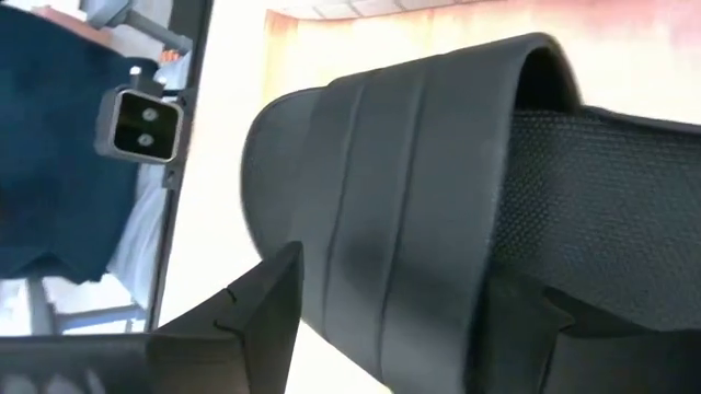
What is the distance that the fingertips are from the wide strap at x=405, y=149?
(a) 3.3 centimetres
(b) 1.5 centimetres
a

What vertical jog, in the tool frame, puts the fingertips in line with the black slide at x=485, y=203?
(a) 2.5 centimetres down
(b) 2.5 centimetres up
b

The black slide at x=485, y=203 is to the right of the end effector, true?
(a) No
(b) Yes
b

